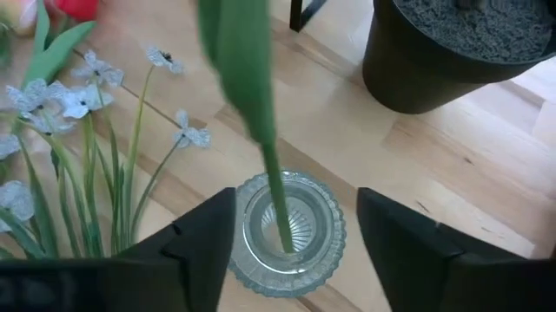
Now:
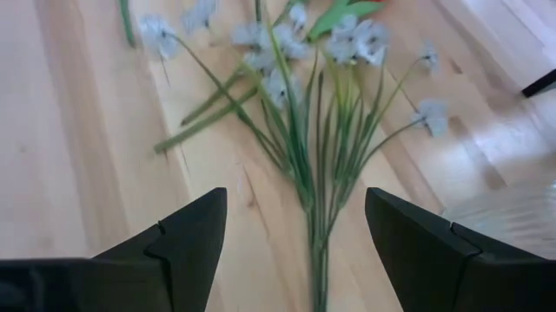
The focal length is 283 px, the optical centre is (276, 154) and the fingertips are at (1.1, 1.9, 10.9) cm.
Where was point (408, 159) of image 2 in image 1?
[184, 187]
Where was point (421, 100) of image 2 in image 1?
[178, 111]
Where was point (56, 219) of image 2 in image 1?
out of view
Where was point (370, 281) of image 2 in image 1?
out of view
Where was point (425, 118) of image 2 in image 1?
[184, 134]
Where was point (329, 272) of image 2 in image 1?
out of view
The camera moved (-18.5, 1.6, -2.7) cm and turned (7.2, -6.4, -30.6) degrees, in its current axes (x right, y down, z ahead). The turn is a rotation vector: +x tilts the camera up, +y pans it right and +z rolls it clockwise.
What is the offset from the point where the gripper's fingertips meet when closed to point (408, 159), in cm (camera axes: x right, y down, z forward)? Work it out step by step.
In image 1: (184, 187)
Lens distortion: small
Without the rotation = (184, 187) rotated by (-7.2, 6.4, 30.6) degrees = (203, 178)
Shift in x = 203 - 408 = -205 px
Pixels from centre = 203 - 276 = -73 px
Depth = (focal length × move right - pixels from centre × move ahead) / shift = (283 × (-18.5) - (-73) × (-2.7)) / (-205) = (-5235.5 - 197.1) / (-205) = -5432.6 / (-205) = 26.5 cm
Right of the camera = (x - centre x) × depth / focal length = (408 - 276) × 26.5 / 283 = 12.4 cm
Down from the camera = (y - centre y) × depth / focal length = (159 - 154) × 26.5 / 283 = 0.5 cm
Offset = (right, down, depth) - fingertips = (12.4, 0.5, 26.5) - (1.1, 1.9, 10.9) = (11.3, -1.4, 15.6) cm
Between the fingers? no
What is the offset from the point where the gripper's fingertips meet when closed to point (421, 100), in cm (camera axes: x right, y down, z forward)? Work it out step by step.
In image 1: (178, 111)
Lens distortion: small
Without the rotation = (178, 111) rotated by (-7.2, 6.4, 30.6) degrees = (237, 112)
Shift in x = 237 - 421 = -184 px
Pixels from centre = 237 - 276 = -39 px
Depth = (focal length × move right - pixels from centre × move ahead) / shift = (283 × (-18.5) - (-39) × (-2.7)) / (-184) = (-5235.5 - 105.3) / (-184) = -5340.8 / (-184) = 29.0 cm
Right of the camera = (x - centre x) × depth / focal length = (421 - 276) × 29.0 / 283 = 14.9 cm
Down from the camera = (y - centre y) × depth / focal length = (100 - 154) × 29.0 / 283 = -5.5 cm
Offset = (right, down, depth) - fingertips = (14.9, -5.5, 29.0) - (1.1, 1.9, 10.9) = (13.8, -7.4, 18.1) cm
Between the fingers? no
